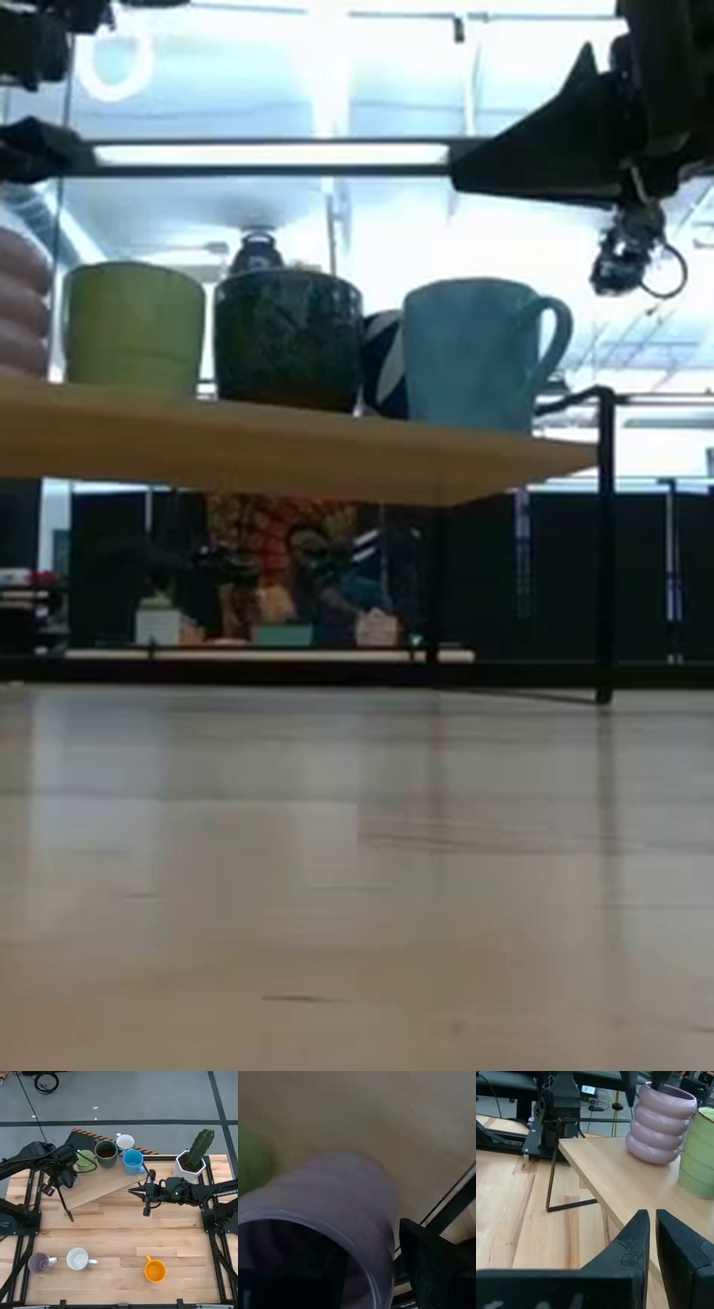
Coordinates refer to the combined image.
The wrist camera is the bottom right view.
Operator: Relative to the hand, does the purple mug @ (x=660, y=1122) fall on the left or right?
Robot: Right.
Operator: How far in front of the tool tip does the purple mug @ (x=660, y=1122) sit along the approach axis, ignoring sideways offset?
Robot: 247 millimetres.
